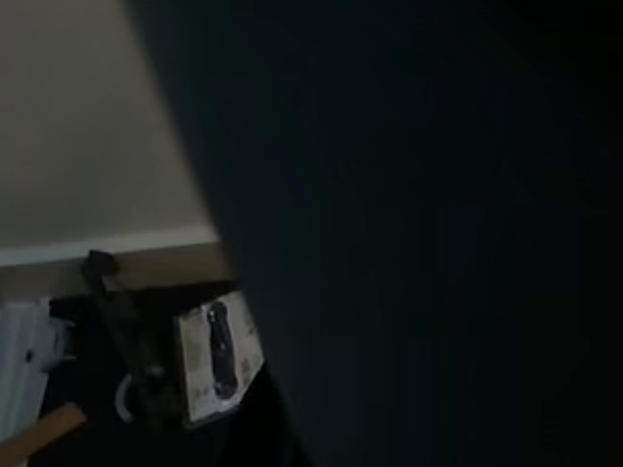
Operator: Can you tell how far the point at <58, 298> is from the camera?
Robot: 912 mm.
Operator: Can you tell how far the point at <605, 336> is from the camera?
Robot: 54 mm.
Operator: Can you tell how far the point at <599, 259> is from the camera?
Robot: 53 mm.
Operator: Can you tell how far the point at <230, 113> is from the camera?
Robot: 61 mm.
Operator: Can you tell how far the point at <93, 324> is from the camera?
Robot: 890 mm.
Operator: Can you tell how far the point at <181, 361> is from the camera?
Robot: 838 mm.
